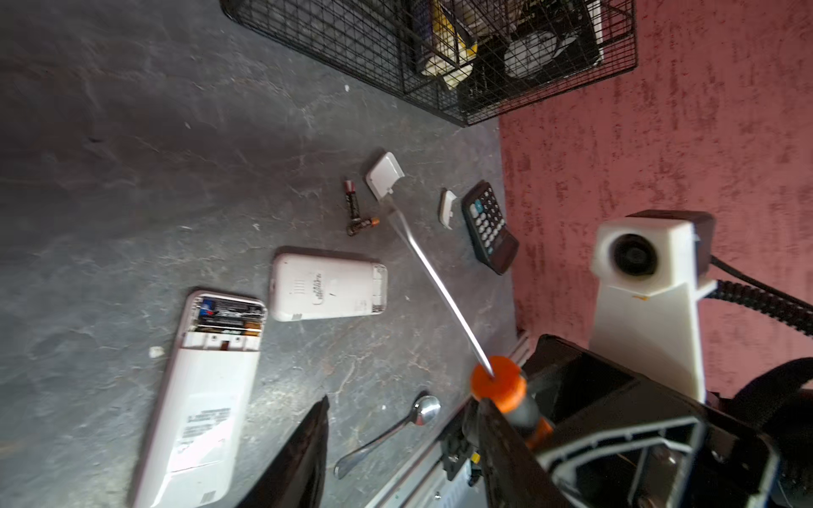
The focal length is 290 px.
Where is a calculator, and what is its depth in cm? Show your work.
Pixel: (495, 242)
Opposite edges: (469, 192), (507, 269)
Apparent size = sqrt((507 - 469)^2 + (269 - 192)^2) = 86 px
True size: about 15.7 cm
Depth = focal length * true size / apparent size = 290 * 15.7 / 86 = 52.9 cm
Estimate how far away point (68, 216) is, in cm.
16.1
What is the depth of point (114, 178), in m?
0.175
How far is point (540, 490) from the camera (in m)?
0.060
